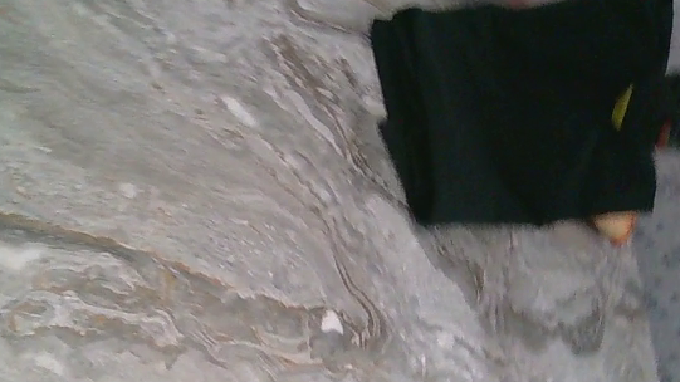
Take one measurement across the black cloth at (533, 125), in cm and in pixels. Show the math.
Actual span: about 21.1 cm
Opposite edges: (519, 8), (546, 223)
Apparent span = sqrt((546 - 519)^2 + (223 - 8)^2) = 217 px
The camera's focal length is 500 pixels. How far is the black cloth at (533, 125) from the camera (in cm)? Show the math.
Depth = focal length * actual span / apparent span = 500 * 21.1 / 217 = 48.6 cm
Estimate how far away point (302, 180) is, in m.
0.400
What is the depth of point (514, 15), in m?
0.475
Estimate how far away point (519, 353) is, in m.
0.514
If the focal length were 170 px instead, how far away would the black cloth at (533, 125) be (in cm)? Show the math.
Depth = focal length * actual span / apparent span = 170 * 21.1 / 217 = 16.5 cm
